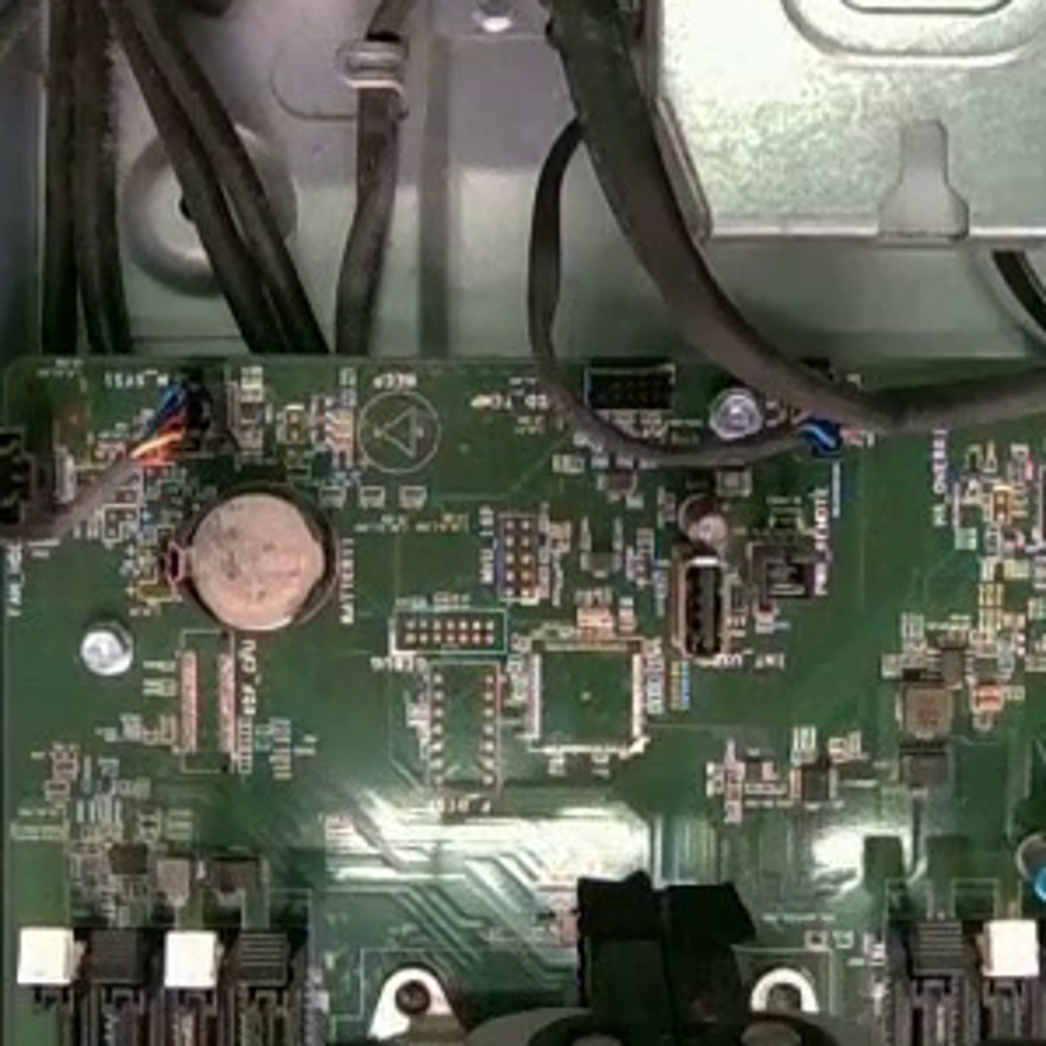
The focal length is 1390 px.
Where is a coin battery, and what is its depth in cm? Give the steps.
Position in the image: (253, 557)
Edge pixels: (206, 510), (307, 612)
Size in the image = √((307 - 206)² + (612 - 510)²) = 144 px
True size ≈ 2.1 cm
Distance = focal length × true size / size in the image = 1390 × 2.1 / 144 = 20.3 cm
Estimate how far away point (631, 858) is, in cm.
20.8
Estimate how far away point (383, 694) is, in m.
0.208
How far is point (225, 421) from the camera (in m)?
0.208
